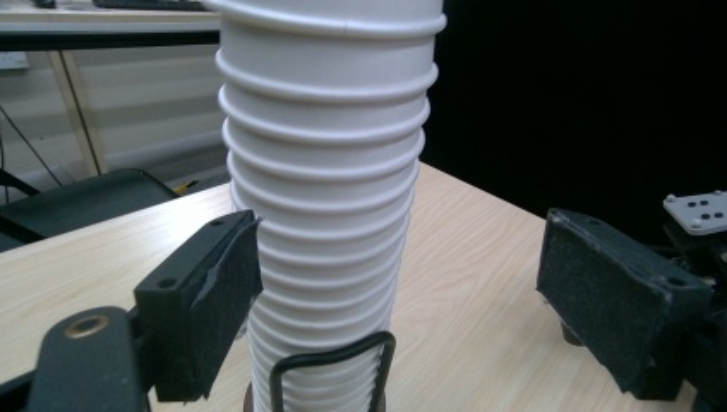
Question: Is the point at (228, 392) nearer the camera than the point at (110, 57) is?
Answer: yes

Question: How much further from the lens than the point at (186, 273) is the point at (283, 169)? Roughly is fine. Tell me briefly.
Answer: 0.06 m behind.

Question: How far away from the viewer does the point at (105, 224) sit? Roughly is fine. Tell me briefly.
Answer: Roughly 0.46 m.

